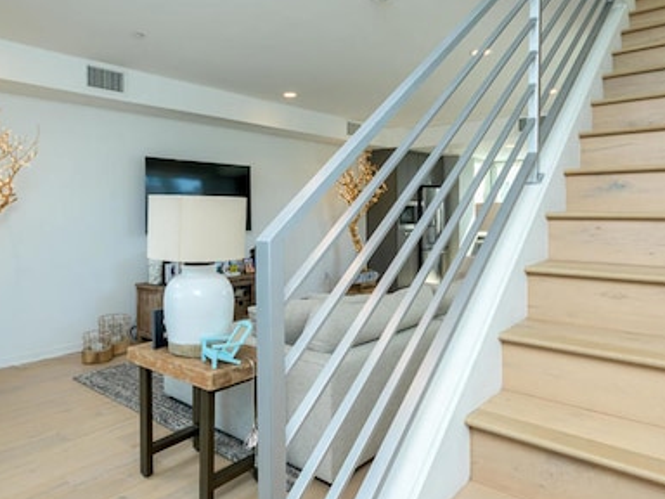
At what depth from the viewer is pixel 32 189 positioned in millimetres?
3762

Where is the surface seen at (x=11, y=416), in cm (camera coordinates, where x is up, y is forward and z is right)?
(-97, 280, -189)

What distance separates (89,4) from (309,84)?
2170mm

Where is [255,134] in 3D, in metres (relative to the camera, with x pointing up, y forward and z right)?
(1.40, 5.53, -0.93)

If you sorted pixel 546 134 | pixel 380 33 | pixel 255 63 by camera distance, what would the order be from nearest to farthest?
pixel 546 134
pixel 380 33
pixel 255 63

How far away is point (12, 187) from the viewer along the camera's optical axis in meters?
3.59

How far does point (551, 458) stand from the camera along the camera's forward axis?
1.14 m

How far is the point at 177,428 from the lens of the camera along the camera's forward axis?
265 cm

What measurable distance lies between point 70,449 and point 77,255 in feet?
6.99

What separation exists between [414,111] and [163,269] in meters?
3.48

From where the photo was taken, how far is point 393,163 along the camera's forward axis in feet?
3.53

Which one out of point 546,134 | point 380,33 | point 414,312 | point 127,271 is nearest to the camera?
point 546,134

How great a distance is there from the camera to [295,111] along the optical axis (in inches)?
211

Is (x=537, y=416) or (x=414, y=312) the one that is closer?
(x=537, y=416)

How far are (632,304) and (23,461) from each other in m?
2.64

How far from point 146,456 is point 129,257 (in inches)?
106

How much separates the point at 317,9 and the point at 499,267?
213 cm

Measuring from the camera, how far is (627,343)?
1288mm

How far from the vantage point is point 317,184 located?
86cm

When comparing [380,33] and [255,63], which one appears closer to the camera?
[380,33]

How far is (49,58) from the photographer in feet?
11.0

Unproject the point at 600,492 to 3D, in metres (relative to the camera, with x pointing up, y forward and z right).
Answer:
(-0.52, 1.09, 0.57)
